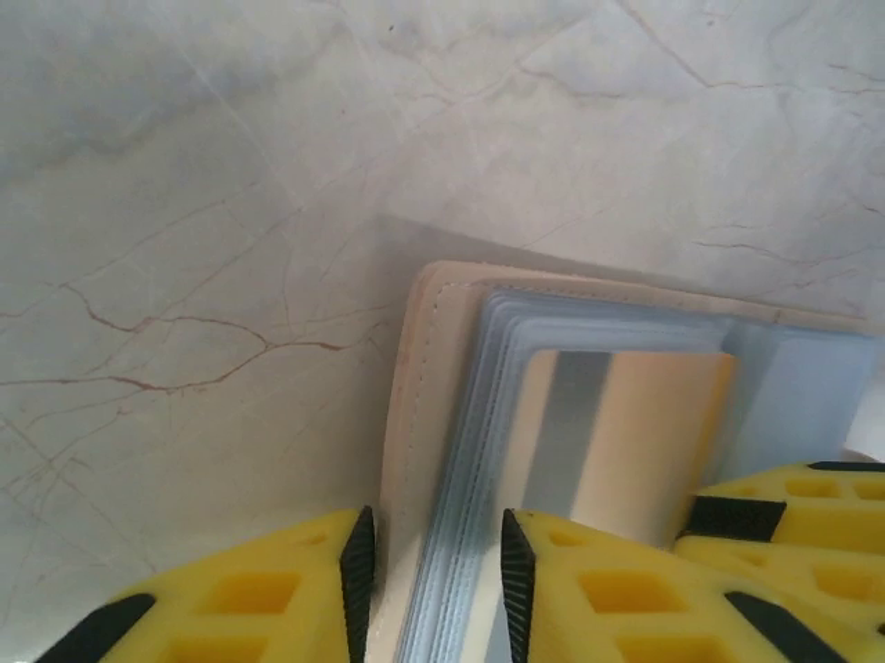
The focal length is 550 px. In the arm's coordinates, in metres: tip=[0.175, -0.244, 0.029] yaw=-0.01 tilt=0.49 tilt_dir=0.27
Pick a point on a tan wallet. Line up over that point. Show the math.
Tan wallet: at (415, 401)
Spot straight below the gripper: (423, 518)
Gap right in the picture ≈ 0.000 m
Gap up in the picture ≈ 0.023 m
Picture right, in the arm's axes = (cos(yaw), sin(yaw)) = (cos(-0.01), sin(-0.01)) = (1.000, -0.010)
Picture up, in the arm's axes = (-sin(yaw), cos(yaw)) = (0.010, 1.000)
Move = gap right * picture right + gap up * picture up = 0.000 * (1.000, -0.010) + 0.023 * (0.010, 1.000) = (0.000, 0.023) m
Goal = tip + move = (0.175, -0.244) + (0.000, 0.023) = (0.175, -0.221) m
Distance to move = sqrt(0.000^2 + 0.023^2) = 0.023 m
Lined up before moving (within 0.02 m)? 0.023 >= 0.02, so no
